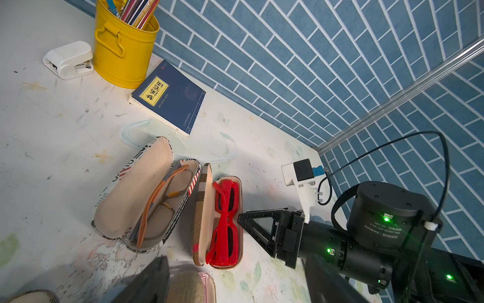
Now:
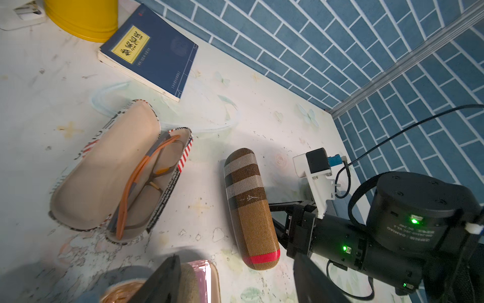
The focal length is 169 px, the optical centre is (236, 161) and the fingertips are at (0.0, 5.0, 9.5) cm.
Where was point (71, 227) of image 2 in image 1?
[104, 235]
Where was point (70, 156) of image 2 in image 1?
[108, 178]
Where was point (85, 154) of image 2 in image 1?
[121, 177]
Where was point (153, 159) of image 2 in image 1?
[166, 184]
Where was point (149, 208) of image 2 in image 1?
[163, 223]
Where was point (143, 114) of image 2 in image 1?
[161, 147]
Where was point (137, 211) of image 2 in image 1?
[152, 226]
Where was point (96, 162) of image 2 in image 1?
[124, 184]
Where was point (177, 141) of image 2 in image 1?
[187, 170]
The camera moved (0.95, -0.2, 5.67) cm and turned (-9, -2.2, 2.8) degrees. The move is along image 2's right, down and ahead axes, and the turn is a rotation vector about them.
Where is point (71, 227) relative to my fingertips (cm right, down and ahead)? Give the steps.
In image 1: (104, 235)
Lens distortion: small
Without the rotation = (104, 235) rotated by (9, 2.2, -2.8) degrees = (124, 209)
Parallax in x = 124 - 71 = 53 px
Pixels from centre = 124 - 236 = -112 px
Depth = (focal length * move right - pixels from centre * move ahead) / parallax = (169 * 0.95 - (-112) * 5.67) / 53 = (160.55 - (-635.04)) / 53 = 795.59 / 53 = 15.0 cm
Right of the camera: about -14.6 cm
Down from the camera: about 5.4 cm
Offset = (right, down, depth) - fingertips = (-14.6, 5.4, 15.0) - (0.0, 5.0, 9.5) = (-14.6, 0.4, 5.5) cm
Would closing now pinch that exact spot? no
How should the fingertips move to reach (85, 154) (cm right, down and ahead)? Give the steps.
In image 1: (121, 177)
Lens distortion: small
Without the rotation = (121, 177) rotated by (9, 2.2, -2.8) degrees = (131, 156)
Parallax in x = 131 - 85 = 46 px
Pixels from centre = 131 - 236 = -105 px
Depth = (focal length * move right - pixels from centre * move ahead) / parallax = (169 * 0.95 - (-105) * 5.67) / 46 = (160.55 - (-595.35)) / 46 = 755.9 / 46 = 16.4 cm
Right of the camera = (x - centre x) * depth / focal length = (85 - 236) * 16.4 / 169 = -14.7 cm
Down from the camera = (y - centre y) * depth / focal length = (154 - 161) * 16.4 / 169 = -0.7 cm
Offset = (right, down, depth) - fingertips = (-14.7, -0.7, 16.4) - (0.0, 5.0, 9.5) = (-14.7, -5.7, 6.9) cm
Would closing now pinch that exact spot? no
